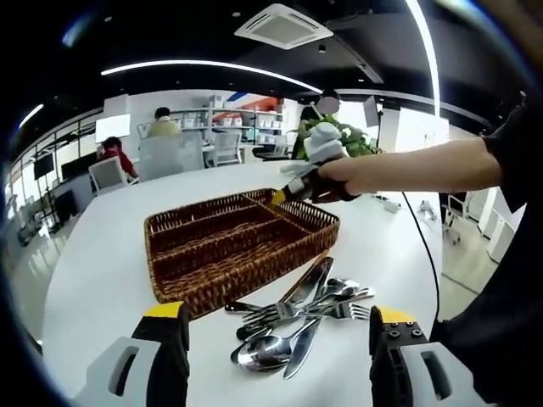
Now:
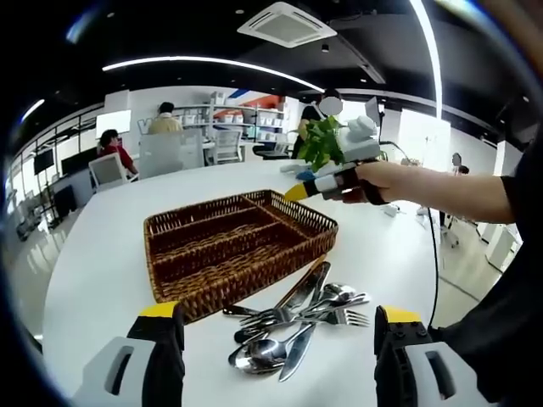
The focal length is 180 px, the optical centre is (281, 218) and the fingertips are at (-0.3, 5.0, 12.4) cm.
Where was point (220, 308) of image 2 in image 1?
[221, 304]
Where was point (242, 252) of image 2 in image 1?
[243, 249]
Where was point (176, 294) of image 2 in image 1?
[177, 291]
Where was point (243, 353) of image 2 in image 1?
[245, 349]
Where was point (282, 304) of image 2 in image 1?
[285, 299]
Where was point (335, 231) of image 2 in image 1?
[337, 226]
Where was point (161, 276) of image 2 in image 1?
[162, 275]
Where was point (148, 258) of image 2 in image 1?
[148, 255]
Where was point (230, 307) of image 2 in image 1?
[232, 303]
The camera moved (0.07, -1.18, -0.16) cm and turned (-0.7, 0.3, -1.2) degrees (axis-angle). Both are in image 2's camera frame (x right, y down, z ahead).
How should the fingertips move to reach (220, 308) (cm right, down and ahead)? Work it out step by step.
In image 1: (221, 304)
Lens distortion: too large to triangulate
Depth by eye ≈ 21.3 cm
Right of the camera ≈ -8.3 cm
Down from the camera ≈ 12.2 cm
From the fingertips = (right, down, depth) - fingertips = (-8.3, 12.2, 21.3) - (-0.3, 5.0, 12.4) = (-8.0, 7.2, 8.9) cm
Between the fingers? no
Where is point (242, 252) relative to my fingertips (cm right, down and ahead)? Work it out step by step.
In image 1: (243, 249)
Lens distortion: small
With the camera's turn undone = (243, 249) rotated by (0.7, -0.3, 1.2) degrees = (241, 246)
Disparity in y = 246 - 252 = -6 px, too small to triangulate
Depth by eye ≈ 31.5 cm
Right of the camera ≈ -7.0 cm
Down from the camera ≈ 6.0 cm
From the fingertips = (right, down, depth) - fingertips = (-7.0, 6.0, 31.5) - (-0.3, 5.0, 12.4) = (-6.7, 1.0, 19.1) cm
Between the fingers? no
